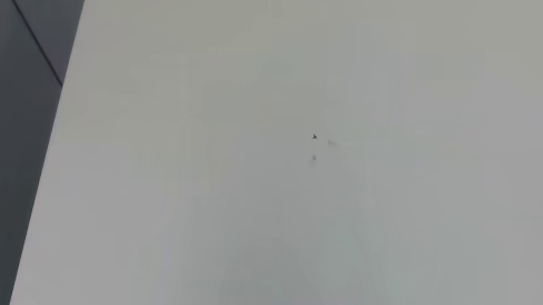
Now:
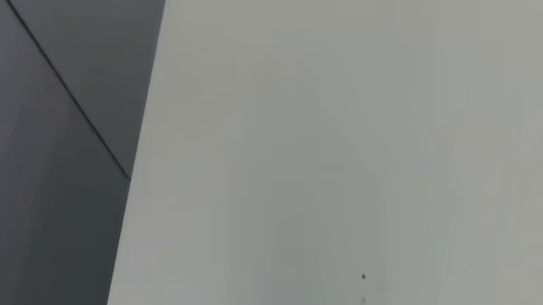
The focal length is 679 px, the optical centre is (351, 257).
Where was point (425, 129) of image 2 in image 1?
[379, 4]
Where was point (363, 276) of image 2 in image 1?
[313, 137]
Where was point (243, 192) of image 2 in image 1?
[190, 58]
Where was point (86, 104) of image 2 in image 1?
[32, 17]
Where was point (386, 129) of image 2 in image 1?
[339, 3]
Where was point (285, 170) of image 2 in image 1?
[235, 39]
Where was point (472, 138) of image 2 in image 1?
[425, 13]
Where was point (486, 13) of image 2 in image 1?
out of view
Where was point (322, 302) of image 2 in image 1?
[271, 162]
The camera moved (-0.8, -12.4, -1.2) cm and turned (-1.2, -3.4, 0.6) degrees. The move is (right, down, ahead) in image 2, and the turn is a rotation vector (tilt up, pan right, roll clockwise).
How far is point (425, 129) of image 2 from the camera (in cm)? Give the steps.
Match in image 1: (379, 4)
Lens distortion: small
With the camera's turn undone = (379, 4) rotated by (1.2, 3.4, -0.6) degrees = (417, -14)
Disparity in y = -14 - 129 = -143 px
Pixels from centre = -14 - 257 = -271 px
Depth = (focal length * move down - pixels from centre * move ahead) / disparity = (679 * (-12.4) - (-271) * (-1.2)) / (-143) = (-8419.6 - 325.2) / (-143) = -8744.8 / (-143) = 61.2 cm
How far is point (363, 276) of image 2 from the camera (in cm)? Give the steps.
Match in image 1: (313, 137)
Lens distortion: small
With the camera's turn undone = (313, 137) rotated by (1.2, 3.4, -0.6) degrees = (352, 123)
Disparity in y = 123 - 276 = -153 px
Pixels from centre = 123 - 257 = -134 px
Depth = (focal length * move down - pixels from centre * move ahead) / disparity = (679 * (-12.4) - (-134) * (-1.2)) / (-153) = (-8419.6 - 160.8) / (-153) = -8580.4 / (-153) = 56.1 cm
